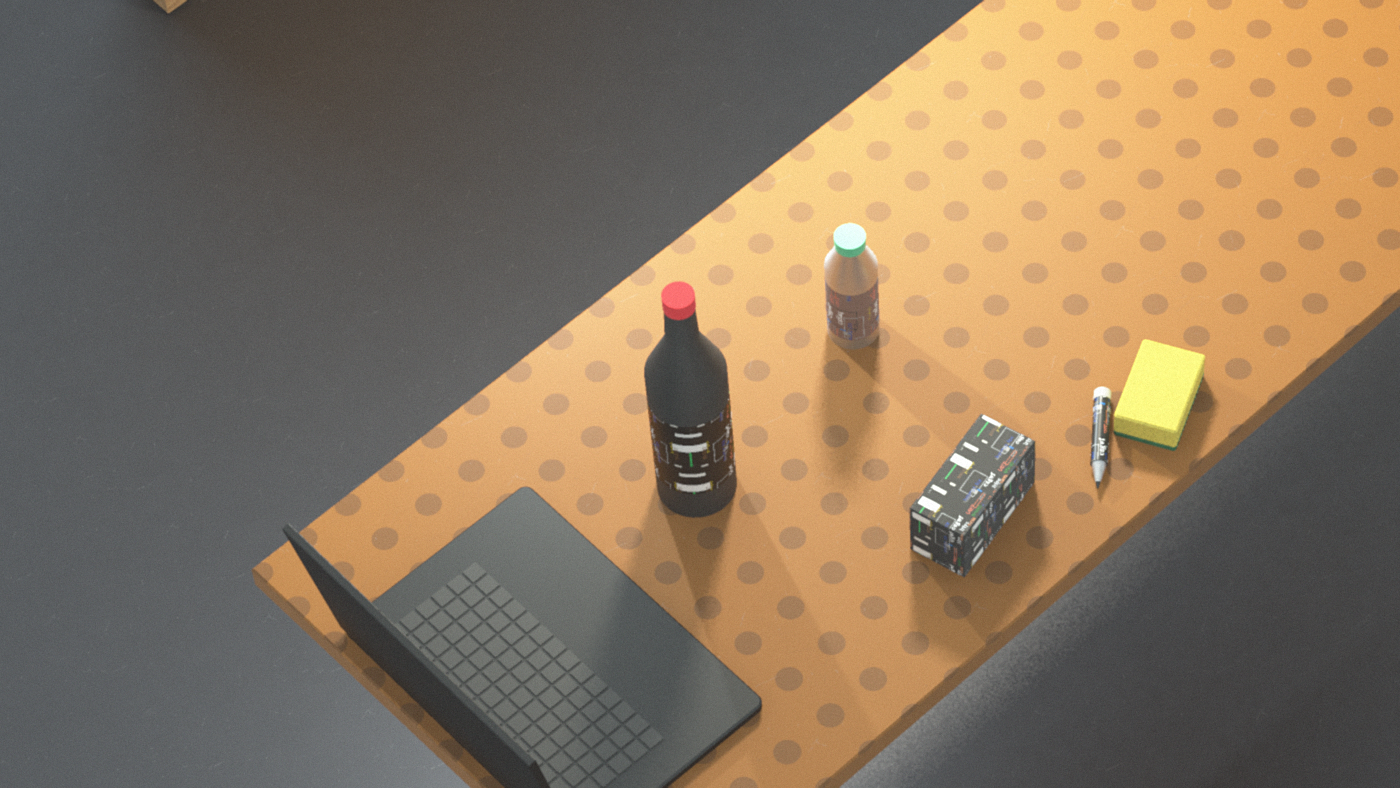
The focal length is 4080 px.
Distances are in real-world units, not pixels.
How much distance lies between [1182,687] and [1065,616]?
158 millimetres

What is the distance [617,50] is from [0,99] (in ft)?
2.54

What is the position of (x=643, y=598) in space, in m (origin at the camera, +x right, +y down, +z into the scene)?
(-0.052, 0.189, 3.763)

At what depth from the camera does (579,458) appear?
3871mm

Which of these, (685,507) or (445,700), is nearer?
(445,700)

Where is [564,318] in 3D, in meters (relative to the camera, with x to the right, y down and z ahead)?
(-0.161, -0.090, 4.852)

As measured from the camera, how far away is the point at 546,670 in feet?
12.21

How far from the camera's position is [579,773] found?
144.04 inches

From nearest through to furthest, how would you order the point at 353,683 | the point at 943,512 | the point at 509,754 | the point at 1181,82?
the point at 509,754 < the point at 943,512 < the point at 1181,82 < the point at 353,683

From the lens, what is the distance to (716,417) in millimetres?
3708

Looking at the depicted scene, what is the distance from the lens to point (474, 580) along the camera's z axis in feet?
12.41

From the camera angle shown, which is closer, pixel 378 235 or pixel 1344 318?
pixel 1344 318

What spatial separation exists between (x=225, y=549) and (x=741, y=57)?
3.039 ft

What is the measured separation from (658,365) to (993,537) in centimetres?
37.1

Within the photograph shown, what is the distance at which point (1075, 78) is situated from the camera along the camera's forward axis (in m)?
4.10

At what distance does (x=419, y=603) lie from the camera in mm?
3773

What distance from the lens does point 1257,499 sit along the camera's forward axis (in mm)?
4651

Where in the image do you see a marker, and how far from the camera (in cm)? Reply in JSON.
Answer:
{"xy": [1100, 432], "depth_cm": 383.6}
